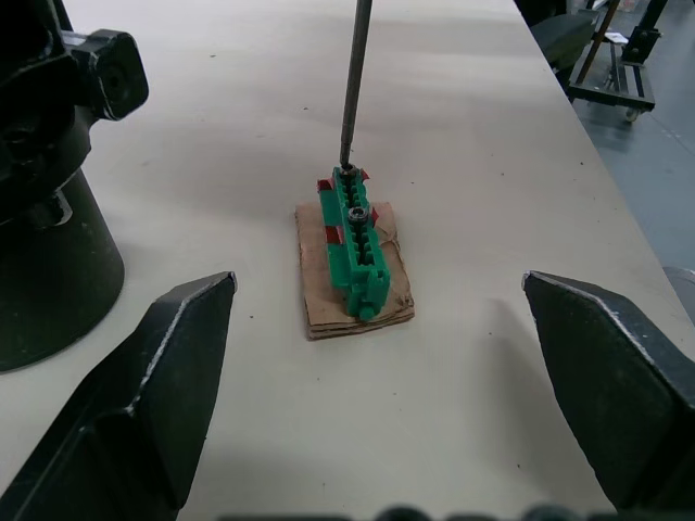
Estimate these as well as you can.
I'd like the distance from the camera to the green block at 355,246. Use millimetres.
Roughly 104 mm from the viewpoint.
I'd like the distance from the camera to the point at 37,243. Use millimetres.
Roughly 81 mm from the viewpoint.
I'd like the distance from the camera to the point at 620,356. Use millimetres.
Roughly 66 mm from the viewpoint.
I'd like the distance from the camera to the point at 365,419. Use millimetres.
Roughly 90 mm from the viewpoint.
